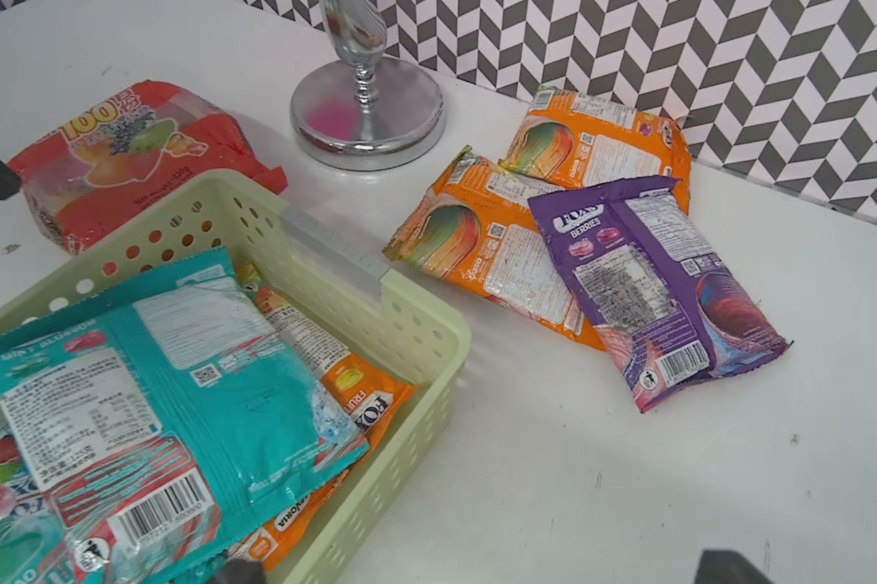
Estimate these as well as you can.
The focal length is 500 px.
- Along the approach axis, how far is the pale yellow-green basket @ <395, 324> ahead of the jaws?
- 19.1 cm
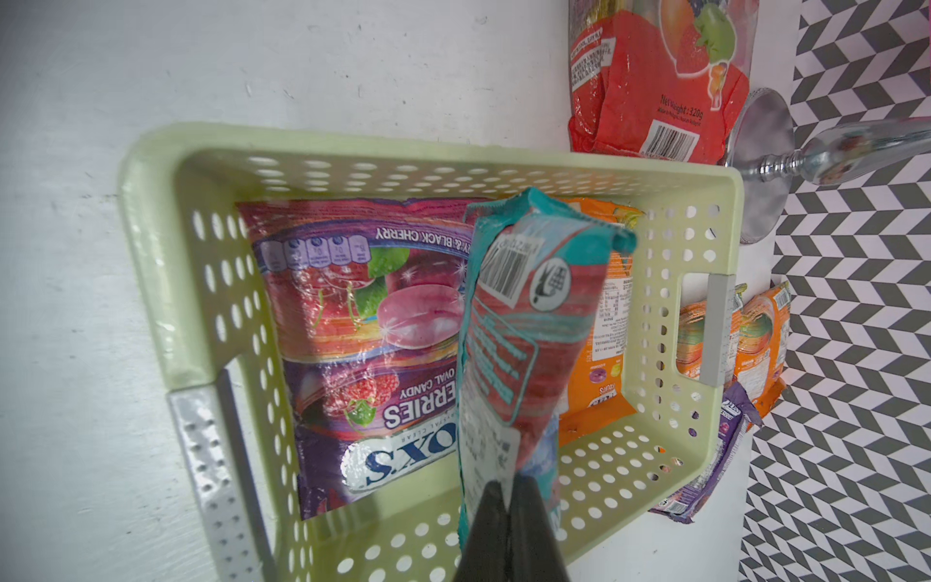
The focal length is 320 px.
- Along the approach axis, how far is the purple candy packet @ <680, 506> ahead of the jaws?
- 19.0 cm
